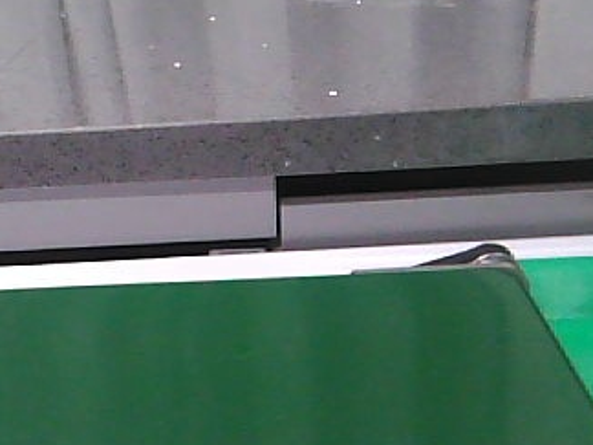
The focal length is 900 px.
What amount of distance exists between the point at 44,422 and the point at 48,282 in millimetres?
273

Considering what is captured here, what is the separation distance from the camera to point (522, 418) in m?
0.320

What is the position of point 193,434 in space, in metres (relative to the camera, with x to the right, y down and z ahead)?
(-0.036, 0.075, 0.314)

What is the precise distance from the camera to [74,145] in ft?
1.869

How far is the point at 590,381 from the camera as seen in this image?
17.97 inches

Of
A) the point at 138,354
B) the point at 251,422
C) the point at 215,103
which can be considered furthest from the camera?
the point at 215,103

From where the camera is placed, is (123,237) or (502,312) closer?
(502,312)

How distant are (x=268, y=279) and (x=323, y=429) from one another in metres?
0.119

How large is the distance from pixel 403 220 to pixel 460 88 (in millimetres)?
93

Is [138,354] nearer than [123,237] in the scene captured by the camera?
Yes

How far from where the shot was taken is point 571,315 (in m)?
0.513

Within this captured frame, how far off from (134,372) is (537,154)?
0.336 meters

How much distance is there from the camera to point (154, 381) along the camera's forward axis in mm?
345

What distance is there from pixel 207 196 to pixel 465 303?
0.250 meters

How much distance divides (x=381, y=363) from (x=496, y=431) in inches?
2.22

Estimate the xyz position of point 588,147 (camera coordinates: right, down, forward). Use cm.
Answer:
(18.0, -4.5, 59.1)

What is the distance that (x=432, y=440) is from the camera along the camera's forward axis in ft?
1.010

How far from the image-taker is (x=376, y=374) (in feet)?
1.140

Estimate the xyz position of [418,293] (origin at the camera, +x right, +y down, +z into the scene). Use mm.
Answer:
(53, 32, 406)

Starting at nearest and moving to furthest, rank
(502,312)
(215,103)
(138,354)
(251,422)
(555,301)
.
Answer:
(251,422), (138,354), (502,312), (555,301), (215,103)

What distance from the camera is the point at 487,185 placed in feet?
2.050

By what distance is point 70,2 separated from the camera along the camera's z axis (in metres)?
1.011

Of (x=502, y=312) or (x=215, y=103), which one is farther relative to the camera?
(x=215, y=103)
